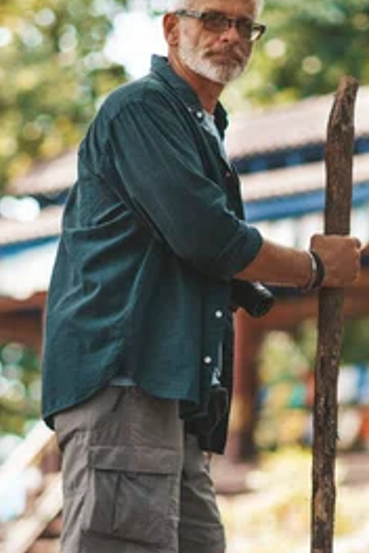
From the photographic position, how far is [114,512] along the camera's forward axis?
14.7ft

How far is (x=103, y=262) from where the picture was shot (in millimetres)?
4652

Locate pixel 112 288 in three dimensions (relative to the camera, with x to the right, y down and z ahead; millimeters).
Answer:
(-184, 30, 4610)

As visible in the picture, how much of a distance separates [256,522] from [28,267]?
5022 mm

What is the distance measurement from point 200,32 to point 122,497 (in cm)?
126

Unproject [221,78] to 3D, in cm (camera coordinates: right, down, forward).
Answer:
(10, -53, 486)

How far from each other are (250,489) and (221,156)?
13227 mm

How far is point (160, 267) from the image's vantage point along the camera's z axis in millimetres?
4653

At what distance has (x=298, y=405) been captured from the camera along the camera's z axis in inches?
865

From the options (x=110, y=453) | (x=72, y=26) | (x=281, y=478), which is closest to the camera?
(x=110, y=453)

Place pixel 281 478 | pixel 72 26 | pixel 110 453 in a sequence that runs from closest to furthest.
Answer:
pixel 110 453 < pixel 281 478 < pixel 72 26

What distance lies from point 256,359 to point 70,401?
16123 mm

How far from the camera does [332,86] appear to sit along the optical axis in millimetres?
23298

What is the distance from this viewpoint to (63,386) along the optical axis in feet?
15.1

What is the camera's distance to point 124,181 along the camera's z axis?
182 inches

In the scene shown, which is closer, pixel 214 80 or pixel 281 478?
pixel 214 80

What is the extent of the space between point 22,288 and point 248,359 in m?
2.75

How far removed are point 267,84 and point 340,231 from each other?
19.0 meters

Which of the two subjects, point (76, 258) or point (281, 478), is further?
point (281, 478)

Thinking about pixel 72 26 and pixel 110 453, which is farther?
pixel 72 26

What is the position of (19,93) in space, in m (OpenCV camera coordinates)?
(-2.06, -2.30, 22.86)

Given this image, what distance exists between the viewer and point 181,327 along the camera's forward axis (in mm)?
4605

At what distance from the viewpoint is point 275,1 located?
857 inches
